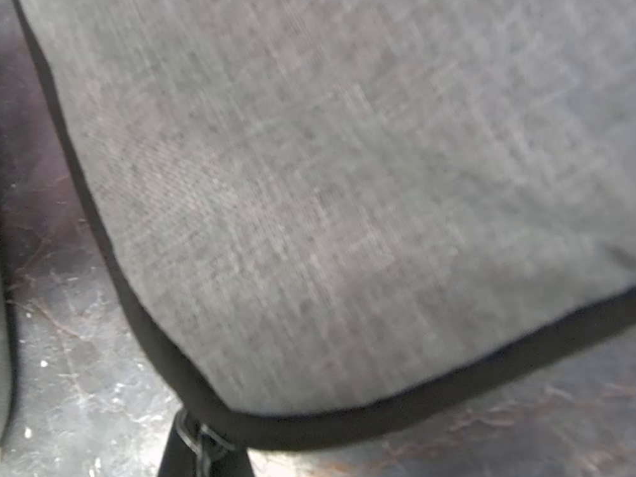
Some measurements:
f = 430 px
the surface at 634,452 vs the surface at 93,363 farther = the surface at 93,363
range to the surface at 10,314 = 14.4 centimetres
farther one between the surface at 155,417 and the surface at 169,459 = the surface at 155,417
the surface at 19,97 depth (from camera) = 13.8 centimetres
